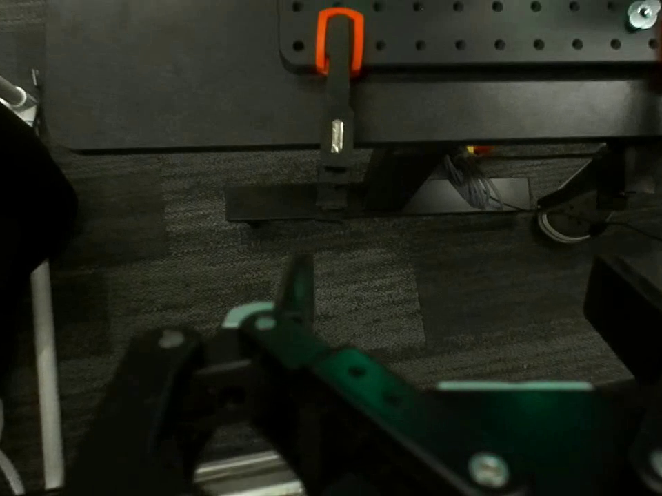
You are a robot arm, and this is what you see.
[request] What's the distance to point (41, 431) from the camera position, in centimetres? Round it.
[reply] roughly 110 centimetres
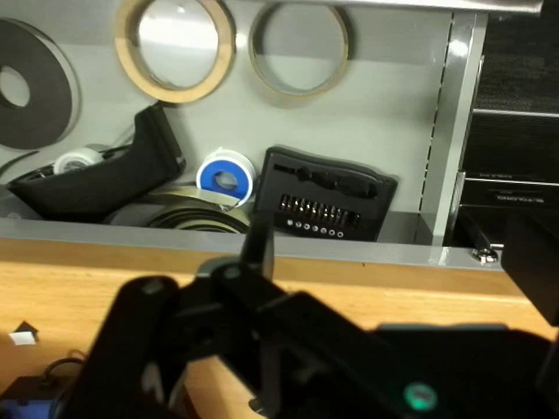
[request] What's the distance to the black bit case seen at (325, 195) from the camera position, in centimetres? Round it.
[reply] roughly 43 centimetres
